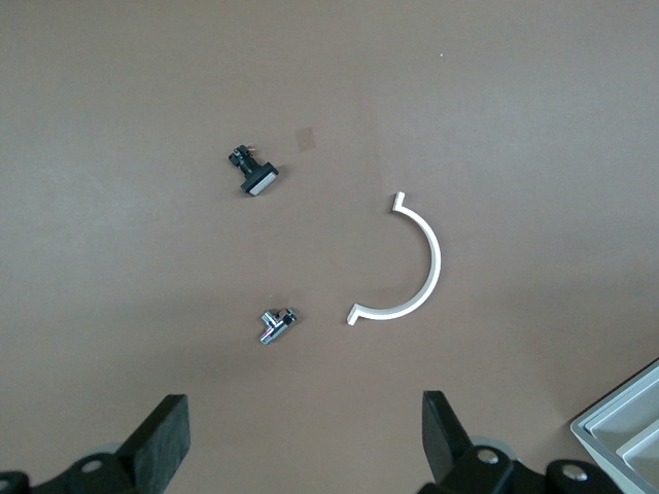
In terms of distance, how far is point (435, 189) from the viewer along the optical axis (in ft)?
1.809

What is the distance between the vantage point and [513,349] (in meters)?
0.573

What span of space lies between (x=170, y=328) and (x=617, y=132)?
683mm

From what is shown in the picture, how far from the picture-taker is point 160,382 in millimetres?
577

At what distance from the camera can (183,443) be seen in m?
0.145

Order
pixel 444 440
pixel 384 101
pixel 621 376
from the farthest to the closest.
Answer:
pixel 621 376 > pixel 384 101 > pixel 444 440

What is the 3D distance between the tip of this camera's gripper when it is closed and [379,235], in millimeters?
409

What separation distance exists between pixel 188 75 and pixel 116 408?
48.6 cm

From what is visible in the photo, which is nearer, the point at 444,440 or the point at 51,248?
the point at 444,440

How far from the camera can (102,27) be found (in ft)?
1.743

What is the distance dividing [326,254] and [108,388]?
374 mm

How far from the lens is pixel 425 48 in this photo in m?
0.534

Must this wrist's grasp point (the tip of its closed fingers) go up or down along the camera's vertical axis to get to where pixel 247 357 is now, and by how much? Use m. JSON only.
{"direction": "down", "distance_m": 0.090}

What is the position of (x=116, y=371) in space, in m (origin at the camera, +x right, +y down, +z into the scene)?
(-0.313, 0.174, 0.575)

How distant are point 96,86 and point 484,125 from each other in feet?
1.745

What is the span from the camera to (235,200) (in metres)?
0.553

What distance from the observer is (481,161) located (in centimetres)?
54.8

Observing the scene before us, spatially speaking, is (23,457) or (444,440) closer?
(444,440)

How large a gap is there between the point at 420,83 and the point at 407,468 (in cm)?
55.3

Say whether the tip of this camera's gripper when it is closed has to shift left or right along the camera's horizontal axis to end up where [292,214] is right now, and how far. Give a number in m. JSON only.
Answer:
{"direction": "left", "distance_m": 0.045}

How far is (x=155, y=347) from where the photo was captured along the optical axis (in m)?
0.572

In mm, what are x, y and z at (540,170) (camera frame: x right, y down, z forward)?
(287, -113, 549)

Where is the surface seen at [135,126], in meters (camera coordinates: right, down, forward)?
(-0.270, -0.172, 0.543)

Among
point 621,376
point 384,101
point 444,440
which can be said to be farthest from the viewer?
point 621,376

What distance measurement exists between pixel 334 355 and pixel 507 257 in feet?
0.924

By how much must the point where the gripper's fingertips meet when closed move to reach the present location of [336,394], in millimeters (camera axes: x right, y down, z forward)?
(15, 146, 415)

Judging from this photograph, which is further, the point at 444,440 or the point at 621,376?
the point at 621,376
